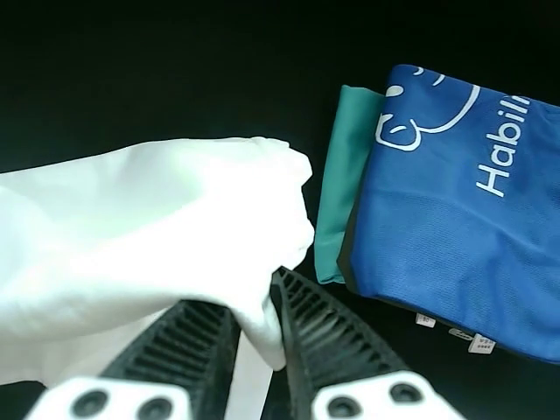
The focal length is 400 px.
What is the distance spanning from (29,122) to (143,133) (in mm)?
72

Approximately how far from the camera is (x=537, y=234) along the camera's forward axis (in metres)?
0.23

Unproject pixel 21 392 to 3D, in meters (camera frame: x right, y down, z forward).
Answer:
(-0.143, 0.105, 0.222)

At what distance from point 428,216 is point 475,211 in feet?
0.10

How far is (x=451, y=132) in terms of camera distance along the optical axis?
24.5cm

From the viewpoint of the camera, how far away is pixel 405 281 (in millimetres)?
198

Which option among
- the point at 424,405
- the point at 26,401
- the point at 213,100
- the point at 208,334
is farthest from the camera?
the point at 213,100

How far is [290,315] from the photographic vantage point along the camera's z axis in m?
0.10

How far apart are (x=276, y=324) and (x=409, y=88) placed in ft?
0.64

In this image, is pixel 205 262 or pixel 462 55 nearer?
pixel 205 262

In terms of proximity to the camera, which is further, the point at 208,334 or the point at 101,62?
the point at 101,62

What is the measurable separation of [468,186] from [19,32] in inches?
12.27

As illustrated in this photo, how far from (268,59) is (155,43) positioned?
0.276 ft

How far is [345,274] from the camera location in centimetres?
21.9

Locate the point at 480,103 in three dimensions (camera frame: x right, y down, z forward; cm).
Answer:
(13.1, -6.6, 25.7)

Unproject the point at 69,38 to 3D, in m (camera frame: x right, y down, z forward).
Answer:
(-0.146, -0.117, 0.281)

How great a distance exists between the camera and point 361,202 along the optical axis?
22.7 cm

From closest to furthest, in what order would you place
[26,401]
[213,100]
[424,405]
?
[424,405], [26,401], [213,100]

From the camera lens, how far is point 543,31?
0.36 m

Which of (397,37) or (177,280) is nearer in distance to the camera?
(177,280)

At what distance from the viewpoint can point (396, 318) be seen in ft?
0.91

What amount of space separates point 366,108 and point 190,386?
0.24 meters

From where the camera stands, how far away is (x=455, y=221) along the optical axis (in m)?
0.22
